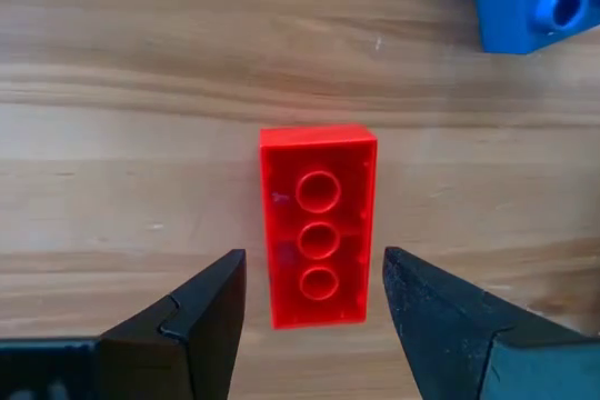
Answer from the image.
If you flipped this picture across its horizontal axis, on which side of the red brick near (318, 222) would the blue brick near (550, 22) be: right or left?
right
With the camera turning rightward, would whatever is at the centre of the current view leave the shot earlier or later than the blue brick near (550, 22)?
earlier
With y measured upward from the image's bottom edge, is the y of the red brick near (318, 222) greater than the y of the blue brick near (550, 22)?
no
